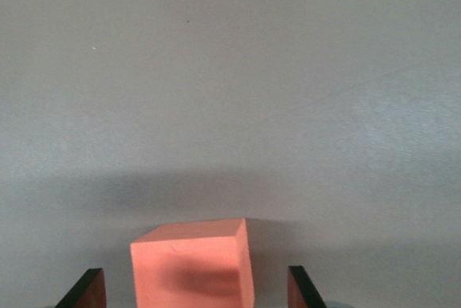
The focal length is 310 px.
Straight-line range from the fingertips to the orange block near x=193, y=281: 1cm.
